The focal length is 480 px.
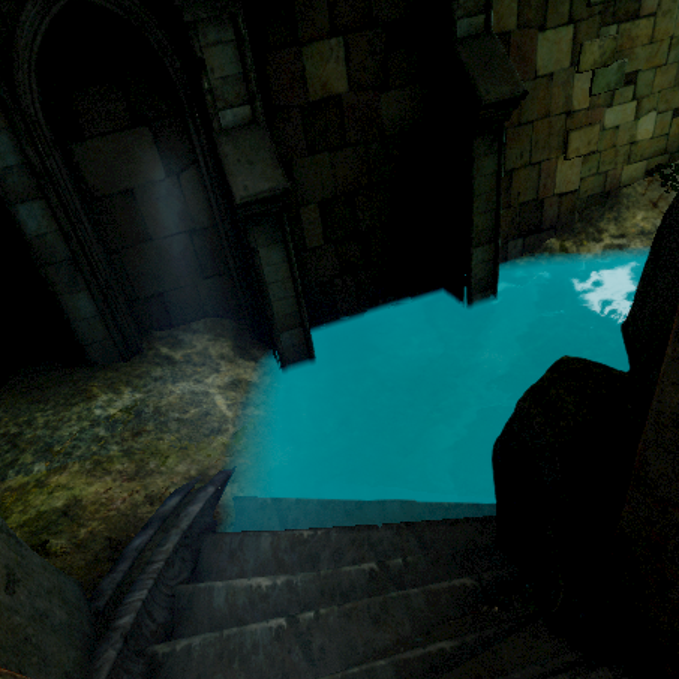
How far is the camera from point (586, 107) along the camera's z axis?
28.7 ft

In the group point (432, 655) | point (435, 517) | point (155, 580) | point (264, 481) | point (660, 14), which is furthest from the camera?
point (660, 14)

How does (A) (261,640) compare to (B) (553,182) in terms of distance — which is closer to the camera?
(A) (261,640)

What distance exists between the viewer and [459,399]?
7.20 meters

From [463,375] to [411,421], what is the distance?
51.7 inches

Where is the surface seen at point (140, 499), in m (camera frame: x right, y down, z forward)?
(-2.23, 1.79, 5.05)

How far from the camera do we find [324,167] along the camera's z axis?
7.41 m

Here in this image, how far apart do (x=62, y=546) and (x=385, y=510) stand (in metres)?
3.23

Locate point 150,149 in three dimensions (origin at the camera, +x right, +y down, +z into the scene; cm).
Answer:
(-267, -264, 674)

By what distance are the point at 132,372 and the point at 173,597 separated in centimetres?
408

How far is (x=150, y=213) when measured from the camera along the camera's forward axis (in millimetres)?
7092

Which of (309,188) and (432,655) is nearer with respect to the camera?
(432,655)

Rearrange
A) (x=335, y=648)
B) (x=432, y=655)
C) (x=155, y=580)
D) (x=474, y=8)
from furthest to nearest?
(x=474, y=8) → (x=155, y=580) → (x=335, y=648) → (x=432, y=655)

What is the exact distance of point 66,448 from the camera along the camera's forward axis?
5.60 meters

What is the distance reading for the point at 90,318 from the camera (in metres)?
6.81

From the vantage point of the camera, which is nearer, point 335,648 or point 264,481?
point 335,648

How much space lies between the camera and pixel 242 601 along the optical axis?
366 centimetres

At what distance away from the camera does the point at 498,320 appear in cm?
858

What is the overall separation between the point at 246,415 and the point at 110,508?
2.24m

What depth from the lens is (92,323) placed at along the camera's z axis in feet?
22.5

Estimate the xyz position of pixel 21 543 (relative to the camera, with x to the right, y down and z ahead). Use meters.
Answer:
(-2.13, 1.37, 2.95)

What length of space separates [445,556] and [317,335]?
5295mm

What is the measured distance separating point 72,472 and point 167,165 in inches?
173
